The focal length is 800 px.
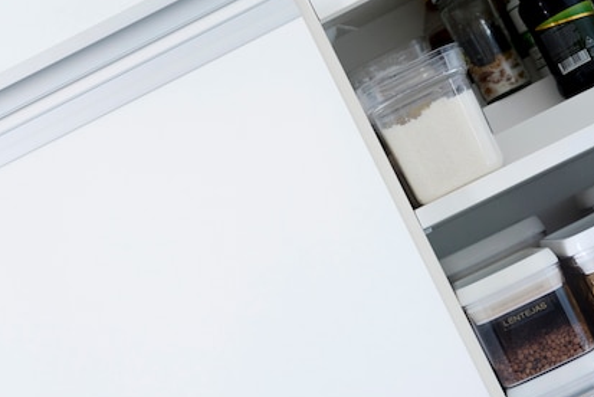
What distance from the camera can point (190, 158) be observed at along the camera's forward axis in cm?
83

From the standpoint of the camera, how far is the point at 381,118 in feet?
2.88

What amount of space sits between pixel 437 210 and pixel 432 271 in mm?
82

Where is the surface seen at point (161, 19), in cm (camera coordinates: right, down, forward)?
(-15, -20, 89)

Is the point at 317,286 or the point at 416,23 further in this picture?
the point at 416,23

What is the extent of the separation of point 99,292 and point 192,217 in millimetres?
125

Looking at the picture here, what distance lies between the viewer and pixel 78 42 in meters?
0.88

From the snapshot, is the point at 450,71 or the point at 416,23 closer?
the point at 450,71

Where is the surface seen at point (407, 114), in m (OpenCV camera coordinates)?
(0.12, -0.09, 0.87)

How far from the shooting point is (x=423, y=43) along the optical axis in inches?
42.0

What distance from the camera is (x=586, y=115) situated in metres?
1.02

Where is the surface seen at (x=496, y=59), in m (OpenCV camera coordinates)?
(0.26, -0.18, 1.04)

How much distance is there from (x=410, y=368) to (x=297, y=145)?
10.1 inches

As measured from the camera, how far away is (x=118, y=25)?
877 mm

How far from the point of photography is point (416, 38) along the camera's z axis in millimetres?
1138

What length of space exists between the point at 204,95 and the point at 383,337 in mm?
311

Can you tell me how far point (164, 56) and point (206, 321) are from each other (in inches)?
11.1

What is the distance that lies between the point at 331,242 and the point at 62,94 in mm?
349

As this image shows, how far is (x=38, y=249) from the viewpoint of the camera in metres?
0.84

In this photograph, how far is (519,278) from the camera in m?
0.86
